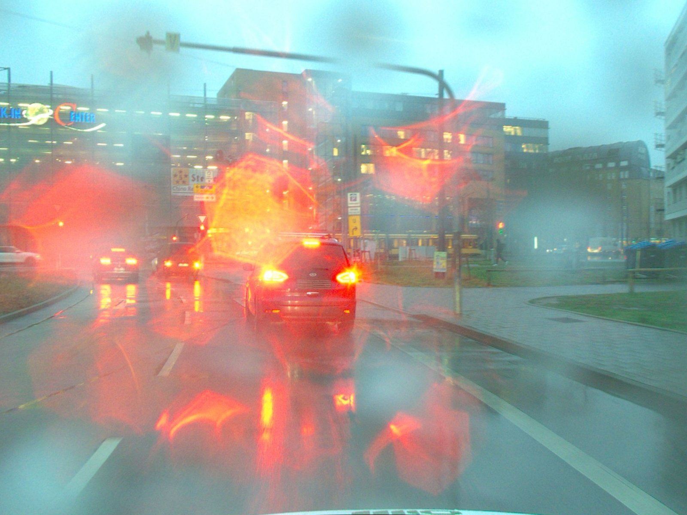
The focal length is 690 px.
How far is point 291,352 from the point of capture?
11.8 metres

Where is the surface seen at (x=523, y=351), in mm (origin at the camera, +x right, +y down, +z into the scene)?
(2880, 1432, 11023)

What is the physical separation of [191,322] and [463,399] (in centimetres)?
4720

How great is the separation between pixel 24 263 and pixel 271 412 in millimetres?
51917

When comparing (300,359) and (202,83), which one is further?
(202,83)

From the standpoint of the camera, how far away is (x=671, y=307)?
15.2 metres

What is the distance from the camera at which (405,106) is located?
3020 centimetres

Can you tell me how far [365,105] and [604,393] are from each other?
23986 millimetres

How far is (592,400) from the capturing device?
7223mm

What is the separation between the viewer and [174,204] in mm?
52279

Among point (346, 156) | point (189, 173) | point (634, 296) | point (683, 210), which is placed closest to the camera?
point (634, 296)

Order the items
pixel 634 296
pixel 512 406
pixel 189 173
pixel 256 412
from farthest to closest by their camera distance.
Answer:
pixel 189 173 → pixel 634 296 → pixel 256 412 → pixel 512 406

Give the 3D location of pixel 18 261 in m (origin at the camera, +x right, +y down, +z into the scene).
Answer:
(-26.27, 0.28, 57.21)

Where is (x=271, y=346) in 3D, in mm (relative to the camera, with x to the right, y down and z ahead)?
(-1211, 1427, 11679)

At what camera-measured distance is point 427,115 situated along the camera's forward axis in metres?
30.2

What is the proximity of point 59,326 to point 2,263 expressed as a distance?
48.2m

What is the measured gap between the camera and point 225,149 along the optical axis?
52710 millimetres

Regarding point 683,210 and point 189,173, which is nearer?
point 189,173

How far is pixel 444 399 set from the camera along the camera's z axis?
723 cm

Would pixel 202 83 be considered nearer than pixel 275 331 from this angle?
No

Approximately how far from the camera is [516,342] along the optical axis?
1135 cm

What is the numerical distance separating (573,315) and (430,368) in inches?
250

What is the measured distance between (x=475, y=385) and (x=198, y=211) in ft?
153
